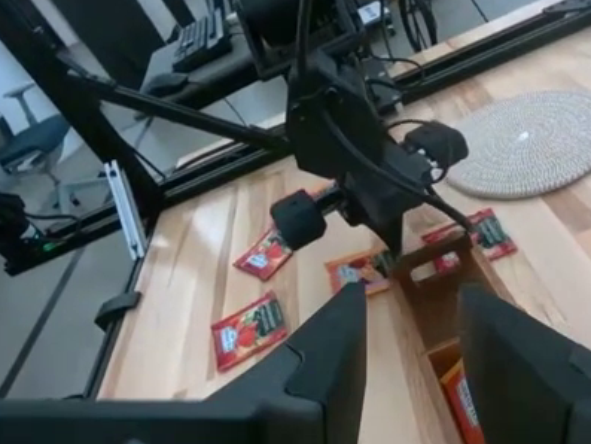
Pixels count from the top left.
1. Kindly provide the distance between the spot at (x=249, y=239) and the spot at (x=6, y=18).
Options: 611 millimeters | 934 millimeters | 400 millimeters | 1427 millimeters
400 millimeters
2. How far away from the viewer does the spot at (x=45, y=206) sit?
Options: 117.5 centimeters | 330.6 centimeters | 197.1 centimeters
330.6 centimeters
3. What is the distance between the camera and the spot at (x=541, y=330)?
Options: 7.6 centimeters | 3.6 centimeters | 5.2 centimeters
7.6 centimeters
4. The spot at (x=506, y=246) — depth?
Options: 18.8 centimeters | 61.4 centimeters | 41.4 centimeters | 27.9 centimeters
41.4 centimeters
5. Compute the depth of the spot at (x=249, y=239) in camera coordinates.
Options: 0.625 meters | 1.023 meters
0.625 meters
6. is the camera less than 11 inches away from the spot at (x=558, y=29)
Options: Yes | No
No
